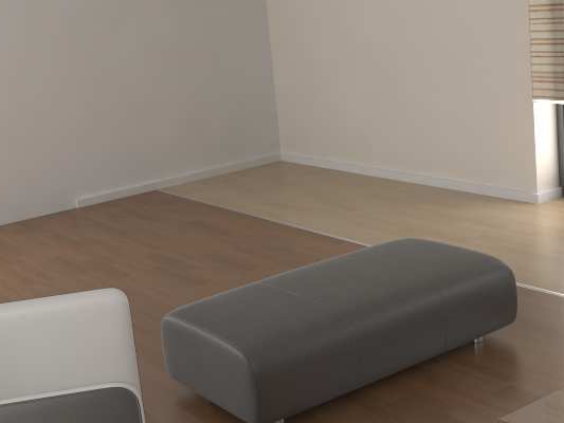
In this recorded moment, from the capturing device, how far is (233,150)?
772cm

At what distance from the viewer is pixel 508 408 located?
3279mm

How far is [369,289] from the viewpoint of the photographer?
3547mm

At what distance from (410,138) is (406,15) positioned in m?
0.86

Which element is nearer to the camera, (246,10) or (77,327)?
(77,327)

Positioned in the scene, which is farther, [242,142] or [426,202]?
[242,142]

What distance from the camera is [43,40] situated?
6.63 metres

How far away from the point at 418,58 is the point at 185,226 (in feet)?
6.43

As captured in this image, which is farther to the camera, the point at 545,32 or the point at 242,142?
the point at 242,142

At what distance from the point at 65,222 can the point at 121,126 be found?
37.6 inches

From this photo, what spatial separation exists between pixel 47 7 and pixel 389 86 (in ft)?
8.26

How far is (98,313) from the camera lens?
2.80 meters

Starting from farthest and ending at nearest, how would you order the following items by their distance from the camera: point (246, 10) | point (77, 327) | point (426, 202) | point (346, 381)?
point (246, 10) → point (426, 202) → point (346, 381) → point (77, 327)

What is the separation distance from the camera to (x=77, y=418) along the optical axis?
212cm

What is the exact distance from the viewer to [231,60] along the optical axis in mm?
7578

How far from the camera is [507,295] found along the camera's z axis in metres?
3.77

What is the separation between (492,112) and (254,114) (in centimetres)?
239

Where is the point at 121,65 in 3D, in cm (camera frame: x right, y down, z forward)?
(-122, -111, 701)

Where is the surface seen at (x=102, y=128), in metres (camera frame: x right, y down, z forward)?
(-1.35, -0.63, 6.99)

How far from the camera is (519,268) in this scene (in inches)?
185

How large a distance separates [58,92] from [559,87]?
11.4 ft

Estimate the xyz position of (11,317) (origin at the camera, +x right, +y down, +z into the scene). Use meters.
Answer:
(-0.80, 0.31, 2.75)

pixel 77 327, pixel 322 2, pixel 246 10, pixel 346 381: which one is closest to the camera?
pixel 77 327
